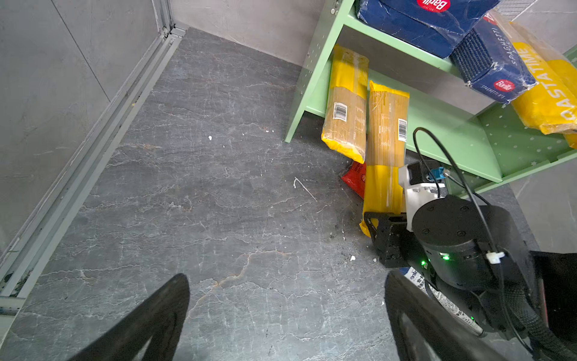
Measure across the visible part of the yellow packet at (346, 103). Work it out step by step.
Real size ~ 7.8 cm
Endpoints: (327, 101), (366, 106)
Apparent size = sqrt((366 - 327)**2 + (106 - 101)**2) = 39 px
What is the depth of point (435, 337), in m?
0.06
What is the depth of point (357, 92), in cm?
39.7
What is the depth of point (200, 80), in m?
0.50
